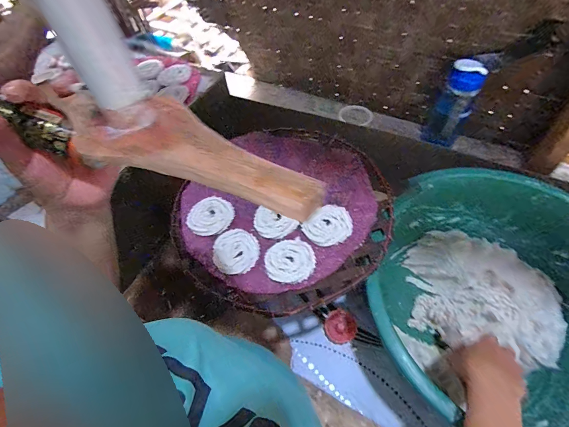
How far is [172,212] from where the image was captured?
1.781ft

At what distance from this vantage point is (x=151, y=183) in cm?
54.5

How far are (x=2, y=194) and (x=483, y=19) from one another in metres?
0.77

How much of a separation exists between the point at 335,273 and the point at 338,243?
0.05m

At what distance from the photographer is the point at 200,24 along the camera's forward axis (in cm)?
117.6

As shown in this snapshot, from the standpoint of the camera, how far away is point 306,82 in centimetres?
89.7

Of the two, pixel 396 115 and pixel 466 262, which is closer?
pixel 466 262

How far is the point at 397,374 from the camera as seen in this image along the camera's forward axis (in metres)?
0.56

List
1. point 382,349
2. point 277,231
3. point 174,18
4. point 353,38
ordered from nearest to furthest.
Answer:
point 277,231
point 382,349
point 353,38
point 174,18

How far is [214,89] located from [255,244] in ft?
1.49

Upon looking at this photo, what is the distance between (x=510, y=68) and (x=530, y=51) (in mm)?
39

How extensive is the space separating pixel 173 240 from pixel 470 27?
0.68 m

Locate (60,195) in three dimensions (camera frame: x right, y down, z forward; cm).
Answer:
(-20.4, -1.6, 27.4)

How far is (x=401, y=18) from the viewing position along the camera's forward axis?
0.64 meters

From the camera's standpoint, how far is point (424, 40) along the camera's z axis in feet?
2.10

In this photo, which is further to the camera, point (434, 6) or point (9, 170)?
point (434, 6)

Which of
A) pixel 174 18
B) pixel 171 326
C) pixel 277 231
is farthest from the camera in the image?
pixel 174 18

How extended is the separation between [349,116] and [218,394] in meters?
0.78

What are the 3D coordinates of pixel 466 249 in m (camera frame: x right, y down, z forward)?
(0.374, 0.073, 0.618)

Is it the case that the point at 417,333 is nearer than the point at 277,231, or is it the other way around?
the point at 277,231

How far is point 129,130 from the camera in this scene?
19.9cm

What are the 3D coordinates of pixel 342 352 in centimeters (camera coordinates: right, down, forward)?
(11.3, 27.0, 58.5)

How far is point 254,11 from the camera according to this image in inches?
32.38
